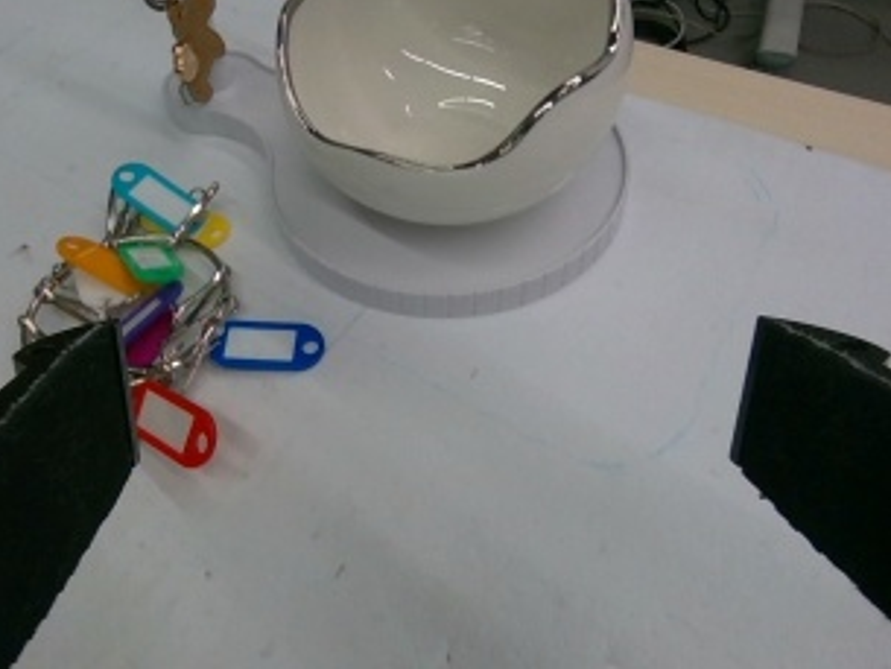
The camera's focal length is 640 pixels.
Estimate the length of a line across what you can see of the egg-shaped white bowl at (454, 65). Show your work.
Physical span ≈ 12.0 cm
Opposite edges: (284, 96), (620, 96)
Span in pixels = 620 − 284 = 336 px
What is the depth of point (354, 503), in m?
0.221
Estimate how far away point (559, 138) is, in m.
0.212
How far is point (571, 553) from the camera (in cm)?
20.5
